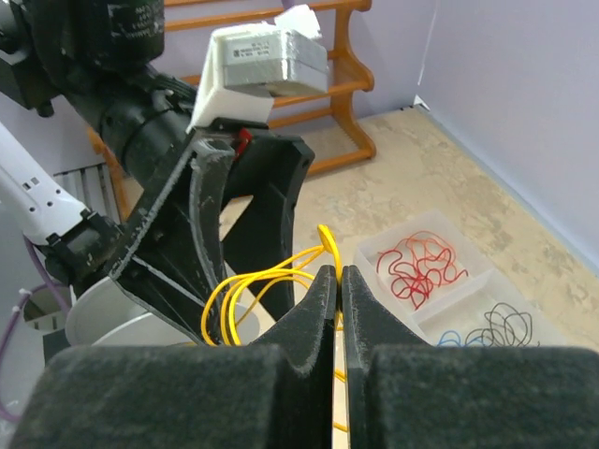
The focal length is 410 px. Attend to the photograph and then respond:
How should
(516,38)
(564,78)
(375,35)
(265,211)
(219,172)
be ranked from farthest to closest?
(375,35), (516,38), (564,78), (265,211), (219,172)

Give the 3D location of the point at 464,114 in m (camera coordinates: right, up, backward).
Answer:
(0.375, 0.250, -0.890)

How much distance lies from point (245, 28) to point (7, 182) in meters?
0.421

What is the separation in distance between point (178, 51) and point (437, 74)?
576 millimetres

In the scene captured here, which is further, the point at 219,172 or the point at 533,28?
the point at 533,28

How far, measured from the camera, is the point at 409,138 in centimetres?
90.9

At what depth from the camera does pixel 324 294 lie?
0.360 feet

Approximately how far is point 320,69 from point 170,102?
3.74 inches

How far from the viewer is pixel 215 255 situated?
0.709 ft

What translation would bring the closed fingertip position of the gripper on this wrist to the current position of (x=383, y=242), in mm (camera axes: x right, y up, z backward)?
(130, -14, -539)

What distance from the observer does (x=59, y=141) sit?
78.2 centimetres

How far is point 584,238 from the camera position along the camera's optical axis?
0.690 metres

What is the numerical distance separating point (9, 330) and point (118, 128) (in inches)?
19.88

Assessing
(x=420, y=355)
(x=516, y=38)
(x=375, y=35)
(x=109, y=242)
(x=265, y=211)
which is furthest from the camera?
(x=375, y=35)

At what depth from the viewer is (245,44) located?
7.55 inches

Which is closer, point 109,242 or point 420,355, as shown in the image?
point 420,355

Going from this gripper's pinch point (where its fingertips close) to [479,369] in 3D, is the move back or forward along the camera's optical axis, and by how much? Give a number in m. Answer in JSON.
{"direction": "back", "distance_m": 0.117}

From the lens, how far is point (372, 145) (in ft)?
2.737

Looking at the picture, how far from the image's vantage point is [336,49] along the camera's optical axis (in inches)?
32.44

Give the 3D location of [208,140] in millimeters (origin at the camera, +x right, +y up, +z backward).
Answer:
(-42, 39, -198)

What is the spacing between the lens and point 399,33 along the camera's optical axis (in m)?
0.890

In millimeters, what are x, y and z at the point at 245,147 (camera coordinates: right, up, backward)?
(-30, 43, -233)

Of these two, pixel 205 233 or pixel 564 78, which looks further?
pixel 564 78

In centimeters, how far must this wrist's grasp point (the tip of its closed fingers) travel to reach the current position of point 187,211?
9.8

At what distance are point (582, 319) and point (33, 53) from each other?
73.9cm

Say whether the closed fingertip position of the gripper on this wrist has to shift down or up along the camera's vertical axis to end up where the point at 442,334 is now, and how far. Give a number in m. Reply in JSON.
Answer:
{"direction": "down", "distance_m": 0.145}

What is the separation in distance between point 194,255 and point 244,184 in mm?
65
